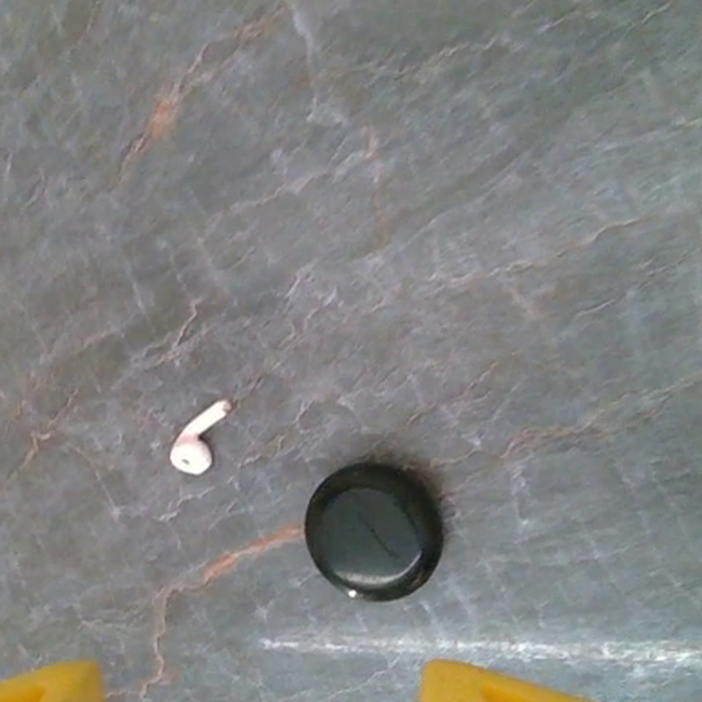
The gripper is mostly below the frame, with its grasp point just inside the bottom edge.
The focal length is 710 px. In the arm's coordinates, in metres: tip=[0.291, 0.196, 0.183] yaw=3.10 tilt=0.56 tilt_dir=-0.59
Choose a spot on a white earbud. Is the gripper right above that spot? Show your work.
White earbud: at (189, 451)
Where the gripper would land: (493, 455)
Error right in the picture ≈ -0.113 m
Error up in the picture ≈ -0.006 m
Picture right, in the arm's axes = (cos(yaw), sin(yaw)) = (cos(3.10), sin(3.10)) = (-0.999, 0.042)
Picture up, in the arm's axes = (-sin(yaw), cos(yaw)) = (-0.042, -0.999)
Move = error right · picture right + error up · picture up = -0.113 · (-0.999, 0.042) + (-0.006) · (-0.042, -0.999) = (0.113, 0.001) m
New position = tip + move = (0.291, 0.196) + (0.113, 0.001) = (0.404, 0.197) m
Distance to move = √(0.113² + 0.001²) = 0.113 m
Lined up (within 0.02 m)? 0.113 ≥ 0.02, so no
